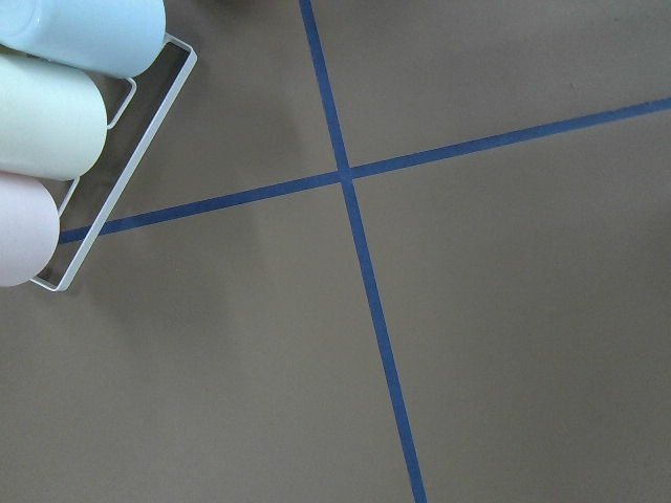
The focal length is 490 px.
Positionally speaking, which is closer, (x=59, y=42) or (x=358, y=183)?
(x=59, y=42)

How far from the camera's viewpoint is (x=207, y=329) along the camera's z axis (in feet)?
1.31

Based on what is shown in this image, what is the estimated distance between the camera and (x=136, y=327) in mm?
399

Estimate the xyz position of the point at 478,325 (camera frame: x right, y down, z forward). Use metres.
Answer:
(0.117, 0.059, 0.402)

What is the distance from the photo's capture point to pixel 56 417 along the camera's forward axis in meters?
0.39

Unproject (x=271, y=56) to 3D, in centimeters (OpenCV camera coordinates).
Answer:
(-5.5, -16.7, 41.1)

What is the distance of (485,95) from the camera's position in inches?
16.22

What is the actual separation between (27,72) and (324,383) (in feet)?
0.96

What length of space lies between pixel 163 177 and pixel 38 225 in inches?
4.78

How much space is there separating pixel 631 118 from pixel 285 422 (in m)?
0.39

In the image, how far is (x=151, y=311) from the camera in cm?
40.0

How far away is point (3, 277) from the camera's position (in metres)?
0.29

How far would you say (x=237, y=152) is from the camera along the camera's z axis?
40.7 centimetres

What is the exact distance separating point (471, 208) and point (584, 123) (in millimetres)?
121

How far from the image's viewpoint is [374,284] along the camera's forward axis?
1.322 ft

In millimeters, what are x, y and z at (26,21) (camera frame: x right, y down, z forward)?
(-165, -125, 259)

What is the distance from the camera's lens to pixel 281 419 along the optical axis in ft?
1.30

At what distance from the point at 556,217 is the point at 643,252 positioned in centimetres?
7.8

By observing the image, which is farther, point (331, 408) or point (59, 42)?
point (331, 408)

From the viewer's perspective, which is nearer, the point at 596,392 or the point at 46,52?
the point at 46,52

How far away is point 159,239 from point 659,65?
1.471 ft
